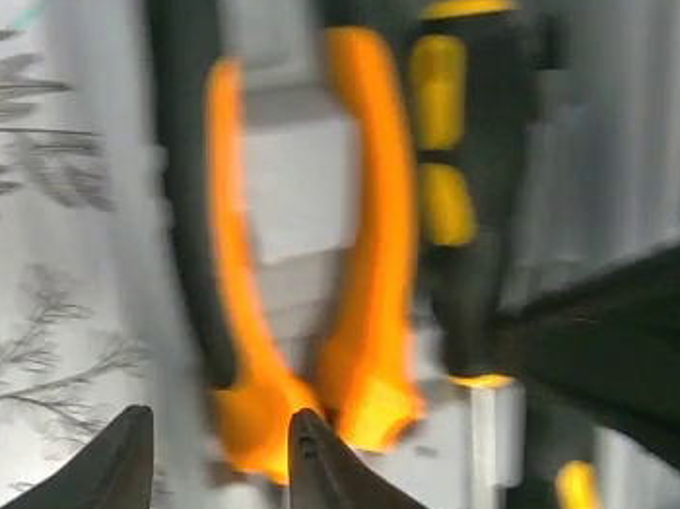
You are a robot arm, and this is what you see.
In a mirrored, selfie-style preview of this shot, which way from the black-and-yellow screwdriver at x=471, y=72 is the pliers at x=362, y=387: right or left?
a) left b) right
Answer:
b) right
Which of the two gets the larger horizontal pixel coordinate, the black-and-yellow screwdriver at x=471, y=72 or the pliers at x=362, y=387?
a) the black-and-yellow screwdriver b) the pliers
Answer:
a) the black-and-yellow screwdriver
